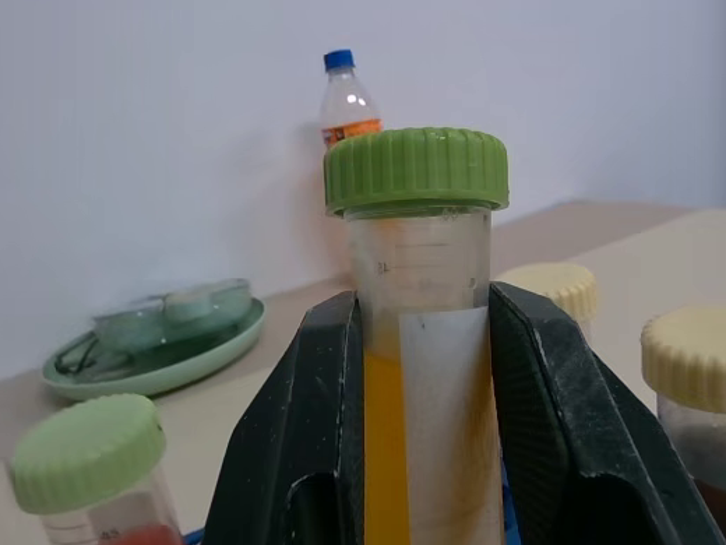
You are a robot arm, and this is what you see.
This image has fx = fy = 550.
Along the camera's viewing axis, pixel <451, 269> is 9 centimeters out.
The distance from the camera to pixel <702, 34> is 87 centimeters.
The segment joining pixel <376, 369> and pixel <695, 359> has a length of 7 centimeters.
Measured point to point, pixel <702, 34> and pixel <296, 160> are 73 centimeters apart.
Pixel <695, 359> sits 12 centimeters from the camera.
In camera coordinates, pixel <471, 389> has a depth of 9 centimeters.
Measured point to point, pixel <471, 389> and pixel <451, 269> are 2 centimeters apart.
